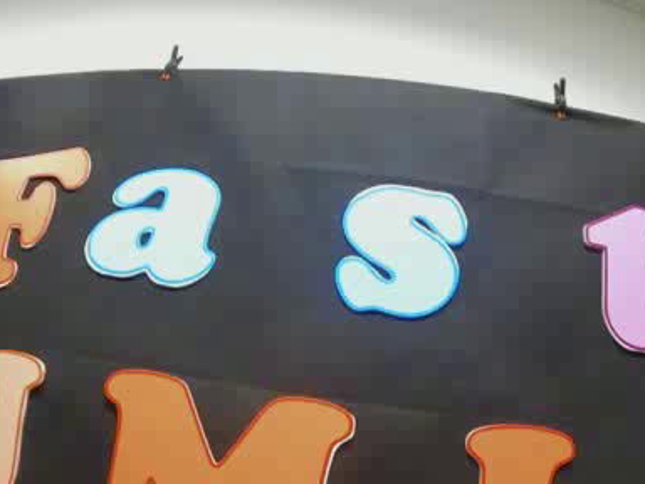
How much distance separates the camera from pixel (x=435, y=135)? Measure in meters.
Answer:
Looks like 1.010 meters.
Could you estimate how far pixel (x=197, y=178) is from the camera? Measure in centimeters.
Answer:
Approximately 96.3 centimeters.
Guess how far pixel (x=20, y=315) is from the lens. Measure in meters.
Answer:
I'd estimate 0.841 meters.
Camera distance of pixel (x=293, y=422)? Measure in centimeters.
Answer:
About 70.3 centimeters.
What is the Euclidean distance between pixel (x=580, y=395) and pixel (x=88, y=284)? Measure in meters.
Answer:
Close to 0.803 meters.
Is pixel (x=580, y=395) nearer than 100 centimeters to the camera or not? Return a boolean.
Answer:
True
